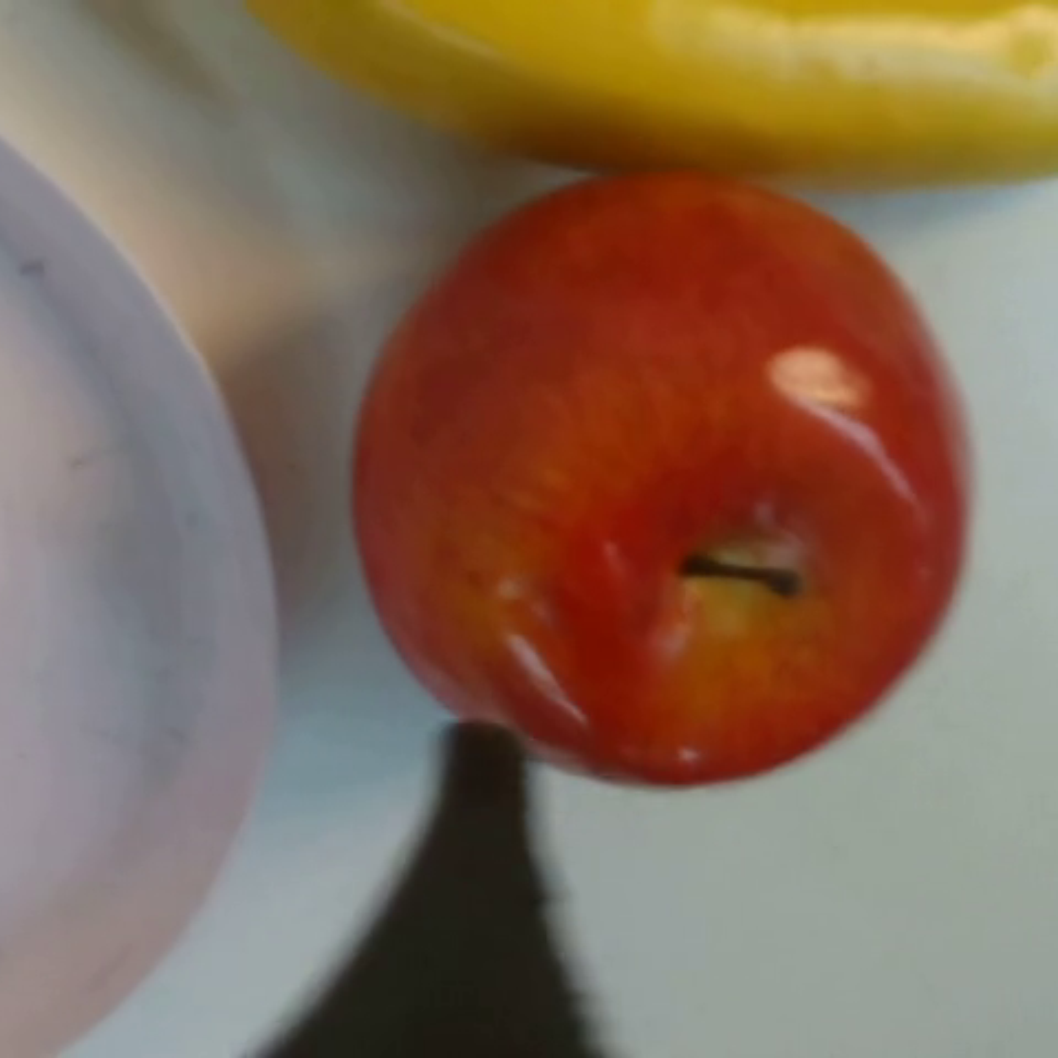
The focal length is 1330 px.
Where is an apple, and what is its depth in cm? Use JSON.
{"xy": [664, 490], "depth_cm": 15.0}
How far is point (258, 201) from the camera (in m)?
0.207
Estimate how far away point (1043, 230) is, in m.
0.217
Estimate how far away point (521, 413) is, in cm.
15.3
